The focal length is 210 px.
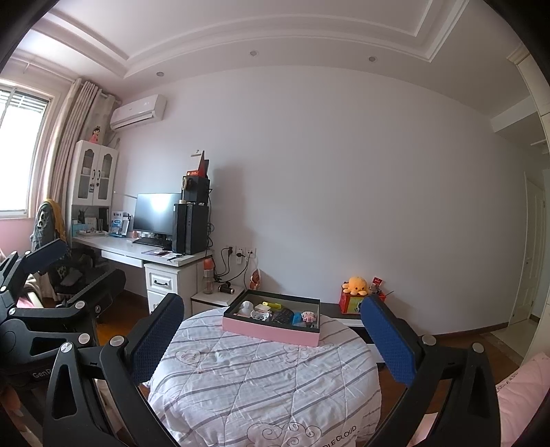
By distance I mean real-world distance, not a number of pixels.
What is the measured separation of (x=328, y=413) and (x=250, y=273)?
4.770ft

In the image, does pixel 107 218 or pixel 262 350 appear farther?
pixel 107 218

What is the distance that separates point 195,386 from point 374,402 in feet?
1.19

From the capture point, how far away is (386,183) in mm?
1507

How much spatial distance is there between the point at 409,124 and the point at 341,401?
2.08 metres

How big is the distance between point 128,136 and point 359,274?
2.84 m

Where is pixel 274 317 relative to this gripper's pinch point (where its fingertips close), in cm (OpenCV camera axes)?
(1.1, 22.6, 51.7)

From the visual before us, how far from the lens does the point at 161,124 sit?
1825 mm

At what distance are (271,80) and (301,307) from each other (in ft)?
6.37

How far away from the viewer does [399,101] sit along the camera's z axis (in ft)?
4.69

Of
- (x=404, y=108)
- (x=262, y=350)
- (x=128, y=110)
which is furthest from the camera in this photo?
(x=128, y=110)

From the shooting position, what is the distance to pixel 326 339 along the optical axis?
551mm

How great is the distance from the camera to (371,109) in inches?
58.63

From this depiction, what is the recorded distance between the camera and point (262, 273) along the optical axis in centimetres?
169.2

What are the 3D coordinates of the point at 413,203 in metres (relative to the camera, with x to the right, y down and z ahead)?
(1.193, -0.272, 1.471)

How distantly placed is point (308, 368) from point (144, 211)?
1848 millimetres

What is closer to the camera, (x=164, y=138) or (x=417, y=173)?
(x=417, y=173)

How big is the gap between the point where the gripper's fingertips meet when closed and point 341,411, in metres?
0.35

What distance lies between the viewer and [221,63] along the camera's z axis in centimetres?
154.7

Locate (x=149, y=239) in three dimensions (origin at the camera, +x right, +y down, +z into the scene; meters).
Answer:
(-1.122, 0.036, 1.748)

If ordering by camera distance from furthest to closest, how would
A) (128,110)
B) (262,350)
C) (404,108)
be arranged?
(128,110) → (404,108) → (262,350)

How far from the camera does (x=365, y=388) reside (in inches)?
13.02

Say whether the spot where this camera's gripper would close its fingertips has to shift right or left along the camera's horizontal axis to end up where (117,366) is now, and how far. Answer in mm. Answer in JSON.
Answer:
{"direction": "left", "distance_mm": 59}

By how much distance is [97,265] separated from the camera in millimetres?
1673

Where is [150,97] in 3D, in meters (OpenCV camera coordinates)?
(-1.294, -1.490, 1.652)

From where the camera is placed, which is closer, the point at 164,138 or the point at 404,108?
the point at 404,108

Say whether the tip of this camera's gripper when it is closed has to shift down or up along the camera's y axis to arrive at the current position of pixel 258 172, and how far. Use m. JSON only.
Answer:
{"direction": "up", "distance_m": 0.552}
